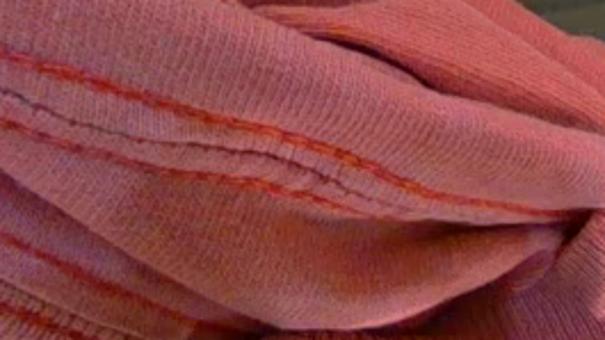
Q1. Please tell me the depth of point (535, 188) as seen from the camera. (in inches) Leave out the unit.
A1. 3.7

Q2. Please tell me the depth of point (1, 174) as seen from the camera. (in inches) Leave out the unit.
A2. 3.8

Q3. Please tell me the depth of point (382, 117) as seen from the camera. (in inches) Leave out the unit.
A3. 3.5

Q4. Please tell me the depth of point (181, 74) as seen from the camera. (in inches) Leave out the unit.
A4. 3.4

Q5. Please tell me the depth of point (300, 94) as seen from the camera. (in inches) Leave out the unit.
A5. 3.5

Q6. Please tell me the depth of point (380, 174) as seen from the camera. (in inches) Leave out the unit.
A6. 3.6

